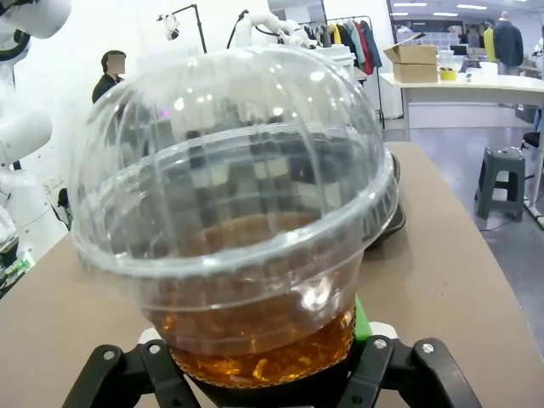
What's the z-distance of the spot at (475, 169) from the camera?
7.5 ft
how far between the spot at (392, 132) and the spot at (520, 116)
7.0 ft
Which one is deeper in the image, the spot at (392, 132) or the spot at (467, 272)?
the spot at (392, 132)
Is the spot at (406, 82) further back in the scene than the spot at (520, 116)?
no
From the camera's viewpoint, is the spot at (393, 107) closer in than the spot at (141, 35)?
no
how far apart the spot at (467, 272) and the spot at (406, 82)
4.3 ft
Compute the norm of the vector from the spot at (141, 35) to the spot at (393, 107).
10.8 ft
